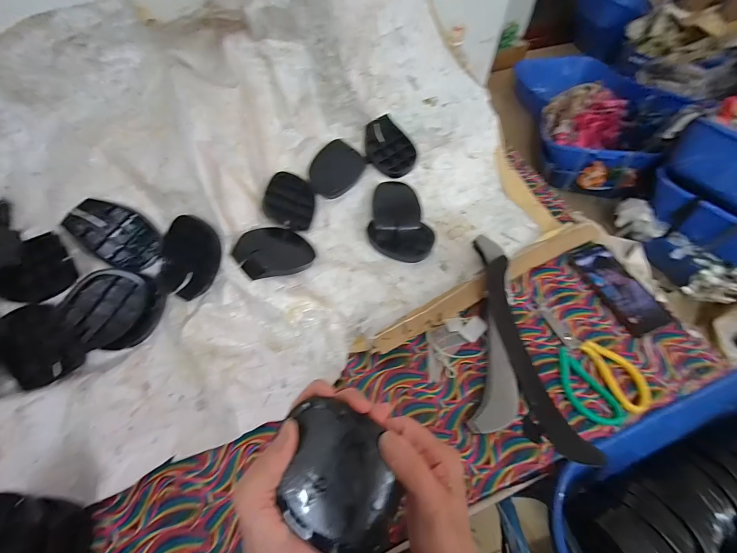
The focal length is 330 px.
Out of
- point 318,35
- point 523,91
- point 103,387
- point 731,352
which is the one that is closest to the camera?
point 103,387

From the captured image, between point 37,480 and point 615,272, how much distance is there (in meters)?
0.857

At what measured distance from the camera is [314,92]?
604 millimetres

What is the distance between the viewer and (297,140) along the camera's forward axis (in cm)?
60.8

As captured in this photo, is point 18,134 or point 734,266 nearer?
point 18,134

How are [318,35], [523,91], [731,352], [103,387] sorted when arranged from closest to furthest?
[103,387] < [318,35] < [731,352] < [523,91]

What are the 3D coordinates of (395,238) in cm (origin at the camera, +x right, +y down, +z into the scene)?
(4.7, -6.6, 56.4)

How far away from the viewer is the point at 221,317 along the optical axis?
48.4 cm

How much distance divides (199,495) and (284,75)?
633 mm

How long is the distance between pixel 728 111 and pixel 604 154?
0.384 metres

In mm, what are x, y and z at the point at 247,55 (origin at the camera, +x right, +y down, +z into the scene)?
(-203, -372, 551)

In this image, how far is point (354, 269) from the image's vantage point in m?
0.545

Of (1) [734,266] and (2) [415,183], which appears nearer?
(2) [415,183]

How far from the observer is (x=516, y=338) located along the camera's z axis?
0.478 meters

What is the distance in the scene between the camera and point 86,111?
0.608 meters

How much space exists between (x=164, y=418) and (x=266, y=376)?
0.431 feet

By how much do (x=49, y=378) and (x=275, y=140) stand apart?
0.492 meters

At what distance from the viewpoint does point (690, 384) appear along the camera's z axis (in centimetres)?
45.7

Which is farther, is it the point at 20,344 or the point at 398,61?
the point at 398,61

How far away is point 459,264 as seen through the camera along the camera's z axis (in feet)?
1.841

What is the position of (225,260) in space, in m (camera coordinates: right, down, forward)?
(-0.214, -0.024, 0.488)

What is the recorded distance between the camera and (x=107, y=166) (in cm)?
50.2

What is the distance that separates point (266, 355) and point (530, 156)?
2.714m
